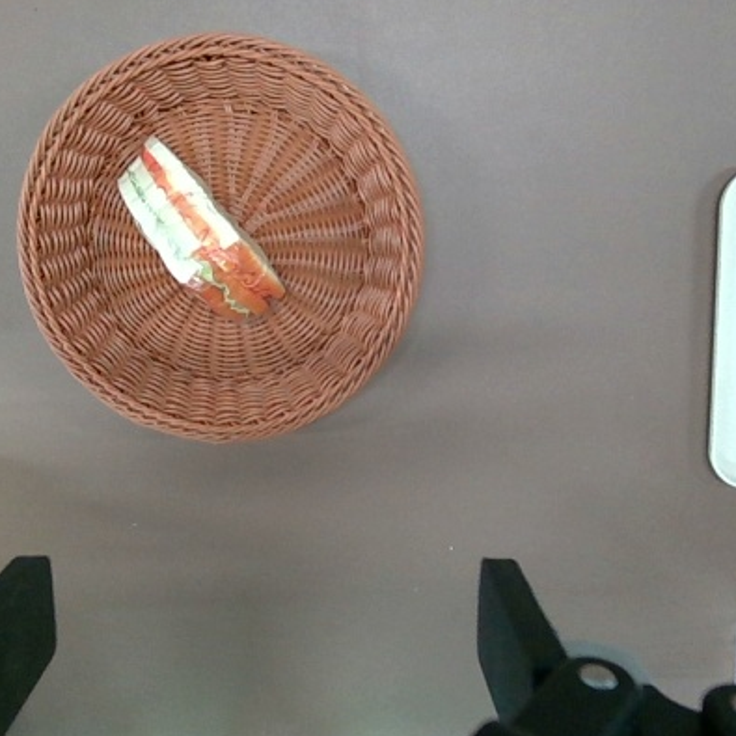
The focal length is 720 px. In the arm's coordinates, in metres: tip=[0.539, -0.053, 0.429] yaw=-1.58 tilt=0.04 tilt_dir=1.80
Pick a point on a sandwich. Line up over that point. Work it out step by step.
Sandwich: at (196, 231)
Spot straight below the gripper: (327, 312)
Gap right in the image ≈ -0.081 m
Gap up in the image ≈ 0.066 m
Image right, in the arm's axes = (cos(yaw), sin(yaw)) = (cos(-1.58), sin(-1.58)) = (-0.009, -1.000)
Image up, in the arm's axes = (-sin(yaw), cos(yaw)) = (1.000, -0.009)
Move = gap right × image right + gap up × image up = -0.081 × (-0.009, -1.000) + 0.066 × (1.000, -0.009) = (0.067, 0.080) m
New position = tip + move = (0.539, -0.053) + (0.067, 0.080) = (0.606, 0.027) m
Distance to move = √(0.067² + 0.080²) = 0.104 m
Lined up before the move (within 0.02 m)? 0.104 ≥ 0.02, so no
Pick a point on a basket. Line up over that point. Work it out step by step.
Basket: at (97, 347)
Spot straight below the gripper: (327, 312)
Gap right in the image ≈ -0.177 m
Gap up in the image ≈ -0.023 m
Image right, in the arm's axes = (cos(yaw), sin(yaw)) = (cos(-1.58), sin(-1.58)) = (-0.009, -1.000)
Image up, in the arm's axes = (-sin(yaw), cos(yaw)) = (1.000, -0.009)
Move = gap right × image right + gap up × image up = -0.177 × (-0.009, -1.000) + (-0.023) × (1.000, -0.009) = (-0.021, 0.177) m
New position = tip + move = (0.539, -0.053) + (-0.021, 0.177) = (0.518, 0.124) m
Distance to move = √((-0.021)² + 0.177²) = 0.178 m
Lined up before the move (within 0.02 m)? 0.178 ≥ 0.02, so no
